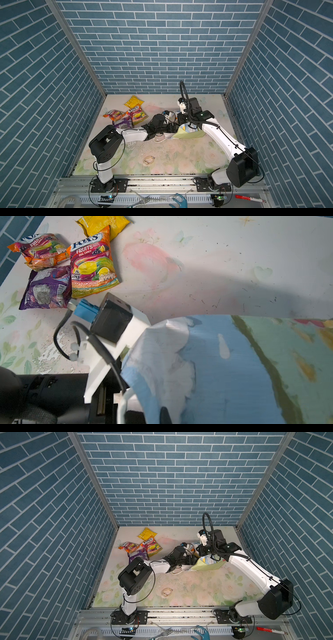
**How long would a straight line from the yellow packet at [103, 216] to the purple packet at [46, 287] be in mm? Just the number.**
226

**Along the viewing direction, how far away is the purple packet at [46, 287] in mm? Just the number.**
356

**Which of the yellow packet at [103, 216] and the point at [311, 280] is the camera farther from?**
yellow packet at [103, 216]

**The point at [316, 262] or the point at [162, 229]: which one is nearer the camera?**
point at [316, 262]

